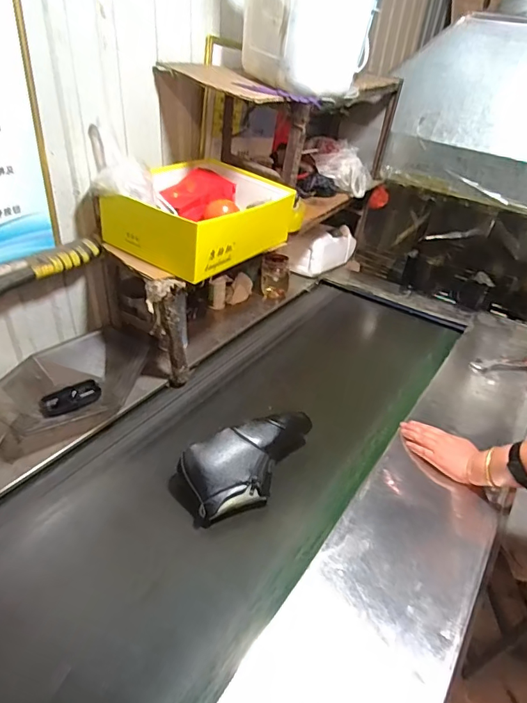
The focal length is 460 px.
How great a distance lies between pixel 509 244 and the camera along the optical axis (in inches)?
59.74

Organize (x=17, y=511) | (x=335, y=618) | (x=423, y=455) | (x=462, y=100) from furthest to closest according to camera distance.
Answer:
1. (x=462, y=100)
2. (x=423, y=455)
3. (x=17, y=511)
4. (x=335, y=618)

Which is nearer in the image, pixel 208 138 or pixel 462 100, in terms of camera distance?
pixel 208 138

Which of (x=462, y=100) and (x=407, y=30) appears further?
(x=407, y=30)

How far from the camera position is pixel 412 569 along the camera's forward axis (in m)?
0.747

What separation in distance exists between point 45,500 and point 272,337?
73.2cm

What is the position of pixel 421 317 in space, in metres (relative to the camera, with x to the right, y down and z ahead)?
(0.514, -0.109, 1.500)

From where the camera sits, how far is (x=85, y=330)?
1.230 metres

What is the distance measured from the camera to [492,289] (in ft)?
5.477

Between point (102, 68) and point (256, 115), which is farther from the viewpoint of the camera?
point (256, 115)

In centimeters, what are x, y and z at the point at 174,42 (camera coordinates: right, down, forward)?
(-19.1, -66.2, 98.7)

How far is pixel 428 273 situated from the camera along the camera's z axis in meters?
1.812

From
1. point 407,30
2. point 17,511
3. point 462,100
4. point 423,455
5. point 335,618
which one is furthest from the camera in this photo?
point 407,30

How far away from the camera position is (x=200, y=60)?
106.2 cm

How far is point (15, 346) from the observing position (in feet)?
3.631

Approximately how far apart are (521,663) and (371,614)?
1.110 metres

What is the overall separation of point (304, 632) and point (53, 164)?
93.6 cm

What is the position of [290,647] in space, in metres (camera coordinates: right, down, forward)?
(0.036, 0.397, 0.617)

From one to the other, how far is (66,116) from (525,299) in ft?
5.214

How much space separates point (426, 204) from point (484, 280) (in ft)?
1.090

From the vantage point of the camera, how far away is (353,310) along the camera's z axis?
159.4 cm

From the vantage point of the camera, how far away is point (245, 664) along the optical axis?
592 millimetres

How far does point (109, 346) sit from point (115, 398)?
0.658ft
